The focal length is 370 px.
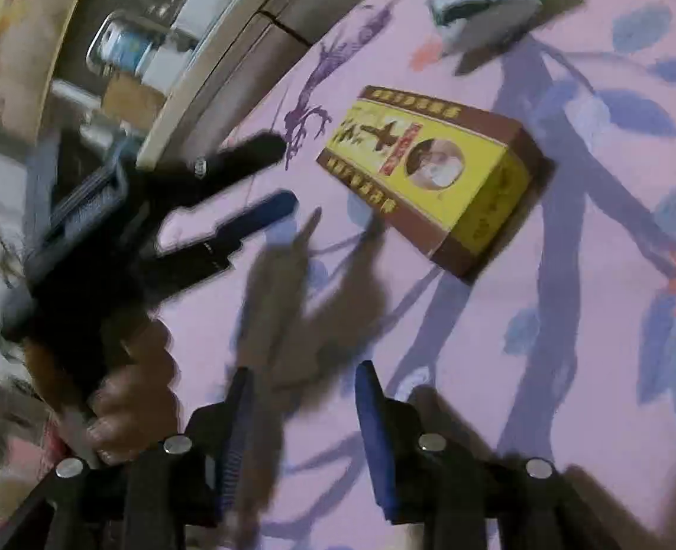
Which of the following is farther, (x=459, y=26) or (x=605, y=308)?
(x=459, y=26)

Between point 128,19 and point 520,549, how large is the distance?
55.77 inches

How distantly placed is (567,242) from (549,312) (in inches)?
0.96

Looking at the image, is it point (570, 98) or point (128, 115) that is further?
point (128, 115)

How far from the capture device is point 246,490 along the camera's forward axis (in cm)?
18.1

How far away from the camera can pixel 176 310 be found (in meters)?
0.422

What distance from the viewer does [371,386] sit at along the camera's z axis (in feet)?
0.327

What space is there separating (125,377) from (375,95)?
0.190 m

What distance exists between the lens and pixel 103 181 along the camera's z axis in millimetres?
113

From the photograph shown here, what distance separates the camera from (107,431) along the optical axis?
123mm

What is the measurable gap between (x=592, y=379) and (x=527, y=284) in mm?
40

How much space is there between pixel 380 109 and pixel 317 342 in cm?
12.5

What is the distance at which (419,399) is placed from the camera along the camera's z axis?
0.127m

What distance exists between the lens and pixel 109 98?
112.9 cm

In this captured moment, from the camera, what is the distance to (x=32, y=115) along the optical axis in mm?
1144

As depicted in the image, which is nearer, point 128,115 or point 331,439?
point 331,439

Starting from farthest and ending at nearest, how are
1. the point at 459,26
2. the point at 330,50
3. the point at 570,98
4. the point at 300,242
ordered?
1. the point at 330,50
2. the point at 300,242
3. the point at 459,26
4. the point at 570,98

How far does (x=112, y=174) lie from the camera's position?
4.40 inches

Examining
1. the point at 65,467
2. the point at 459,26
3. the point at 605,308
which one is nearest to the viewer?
the point at 65,467

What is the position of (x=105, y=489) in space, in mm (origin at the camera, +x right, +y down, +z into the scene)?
(-49, 46, 56)

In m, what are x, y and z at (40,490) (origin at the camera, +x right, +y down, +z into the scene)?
(-0.061, 0.046, 0.047)

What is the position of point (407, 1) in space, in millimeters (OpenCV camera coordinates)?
(70, -247, 257)

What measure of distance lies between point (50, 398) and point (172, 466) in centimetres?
11.5
